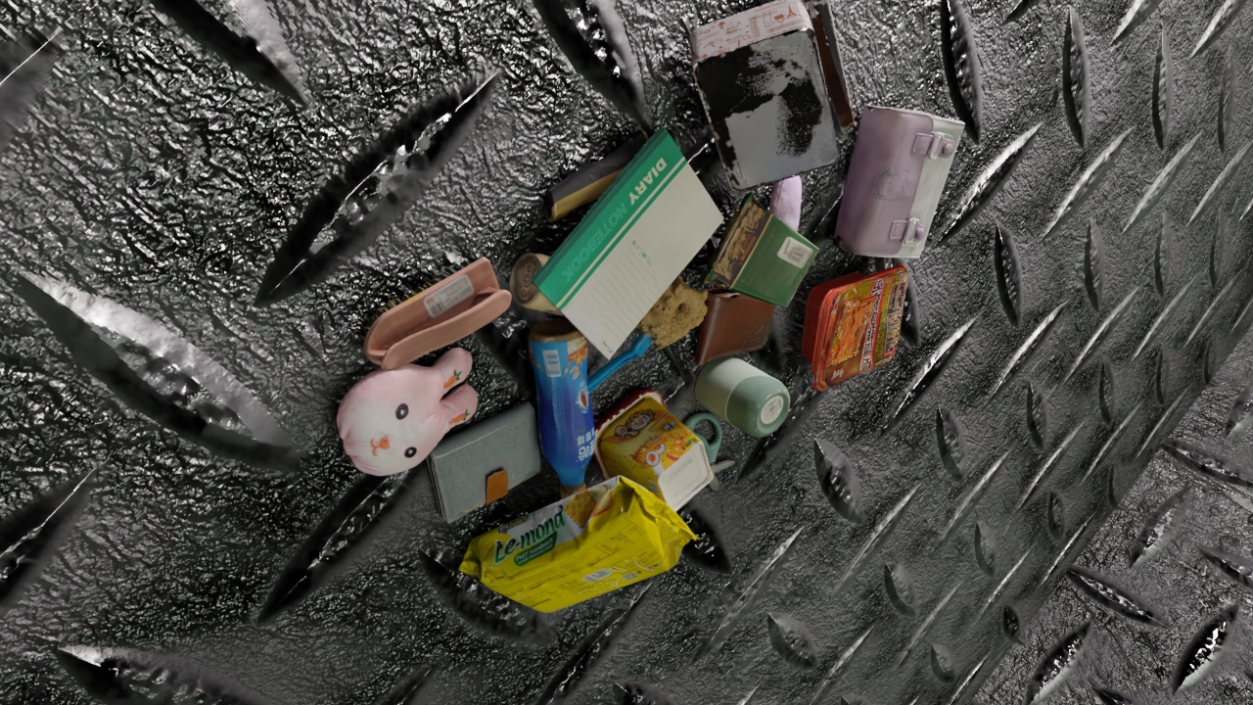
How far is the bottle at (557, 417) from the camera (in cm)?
101.4
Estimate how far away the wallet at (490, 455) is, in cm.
100.7
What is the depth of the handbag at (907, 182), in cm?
123.2
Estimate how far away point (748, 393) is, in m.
1.165
